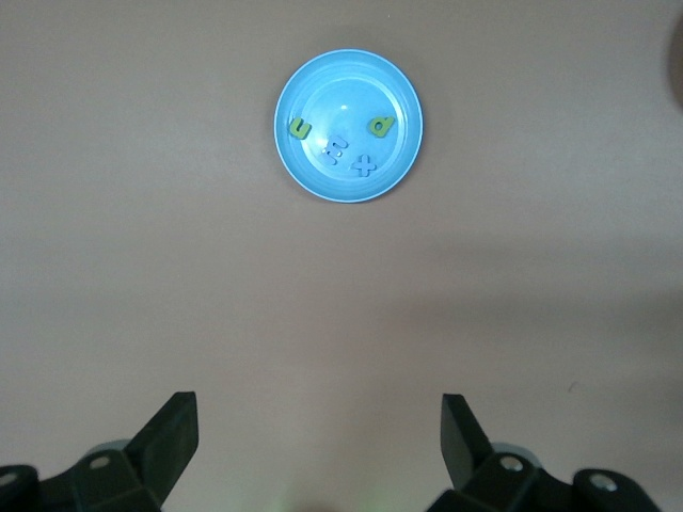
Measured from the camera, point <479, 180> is 58.0 centimetres away.
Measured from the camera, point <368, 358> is 62.8 centimetres away.
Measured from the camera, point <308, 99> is 56.4 centimetres away.
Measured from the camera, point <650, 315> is 60.1 centimetres away.
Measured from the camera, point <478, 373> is 62.5 centimetres away.
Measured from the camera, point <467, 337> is 61.7 centimetres away.
